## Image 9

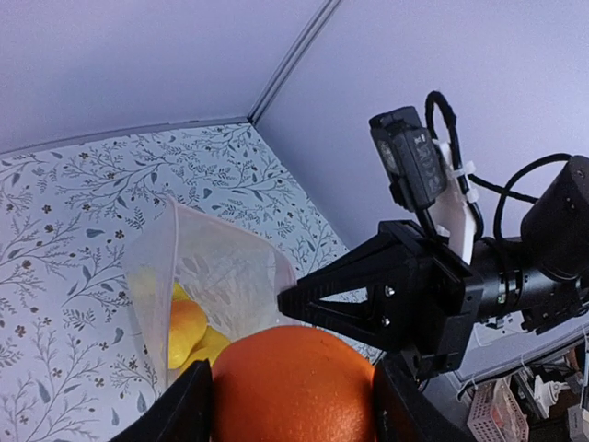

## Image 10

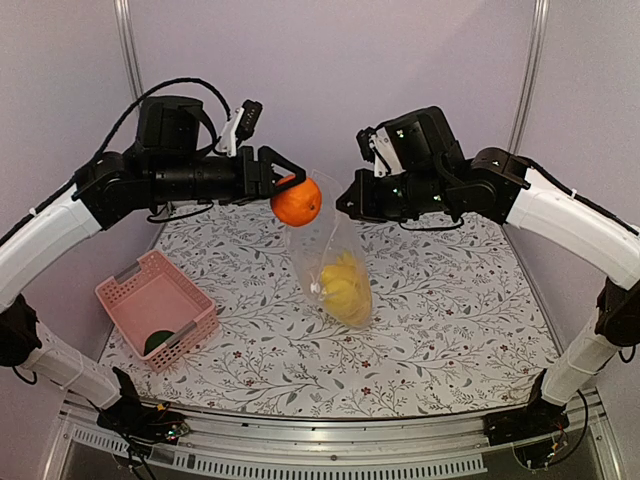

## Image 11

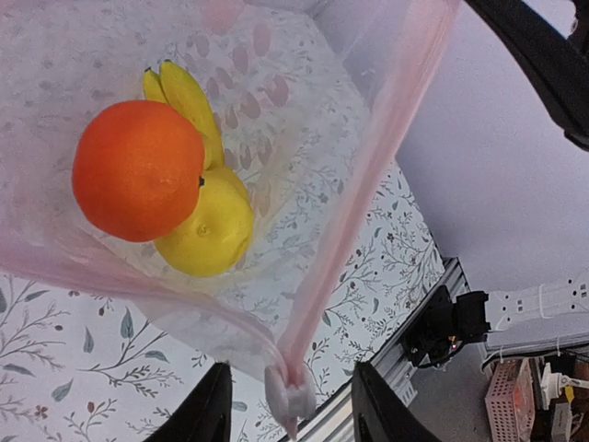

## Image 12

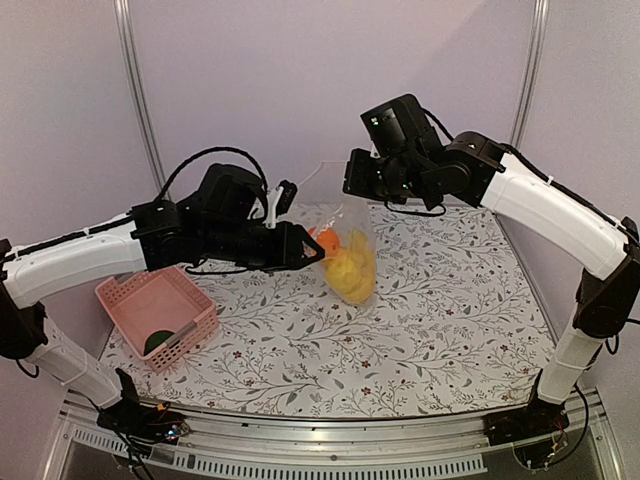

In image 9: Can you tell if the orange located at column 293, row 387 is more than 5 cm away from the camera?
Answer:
yes
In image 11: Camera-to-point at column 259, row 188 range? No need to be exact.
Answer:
The point at column 259, row 188 sits about 43 cm away.
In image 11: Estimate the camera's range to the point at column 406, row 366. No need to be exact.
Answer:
Close to 48 cm.
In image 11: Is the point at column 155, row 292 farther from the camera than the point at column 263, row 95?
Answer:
no
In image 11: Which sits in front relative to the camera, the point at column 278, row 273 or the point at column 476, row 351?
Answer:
That's the point at column 278, row 273.
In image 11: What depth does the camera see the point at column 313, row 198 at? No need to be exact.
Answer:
Roughly 48 cm.
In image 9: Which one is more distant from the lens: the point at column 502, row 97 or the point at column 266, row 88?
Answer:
The point at column 266, row 88 is farther.
